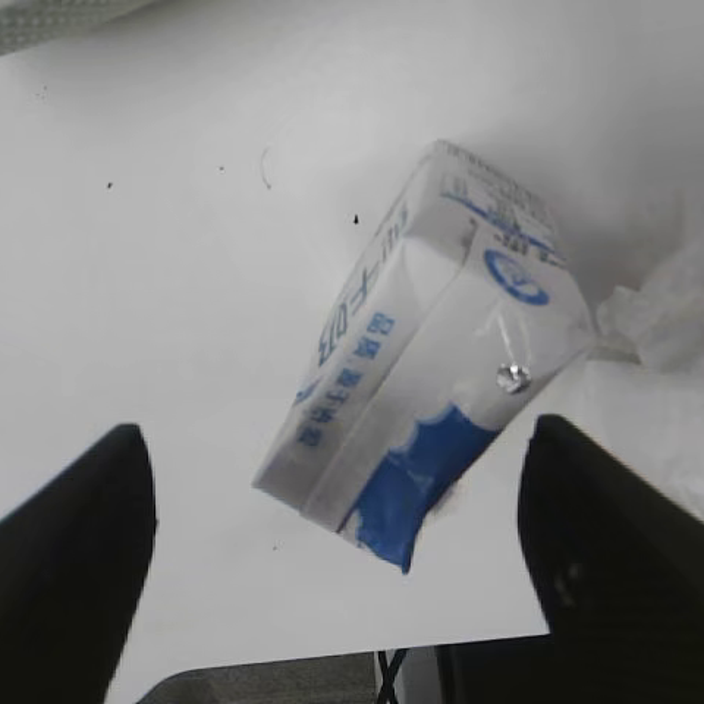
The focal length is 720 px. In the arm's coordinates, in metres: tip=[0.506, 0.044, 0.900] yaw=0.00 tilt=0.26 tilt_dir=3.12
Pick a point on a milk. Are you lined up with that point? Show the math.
Milk: at (433, 352)
Going straight down, the gripper lands at: (360, 424)
Offset right in the image ≈ 0.013 m
Offset up in the image ≈ 0.017 m
Image right, in the arm's axes = (cos(yaw), sin(yaw)) = (cos(0.00), sin(0.00)) = (1.000, 0.000)
Image up, in the arm's axes = (-sin(yaw), cos(yaw)) = (0.000, 1.000)
Move = offset right × image right + offset up × image up = 0.013 × (1.000, 0.000) + 0.017 × (0.000, 1.000) = (0.013, 0.017) m
Goal = tip + move = (0.506, 0.044) + (0.013, 0.017) = (0.519, 0.061) m
Length of the move = √(0.013² + 0.017²) = 0.021 m
Lined up (within 0.02 m)? 0.021 ≥ 0.02, so no
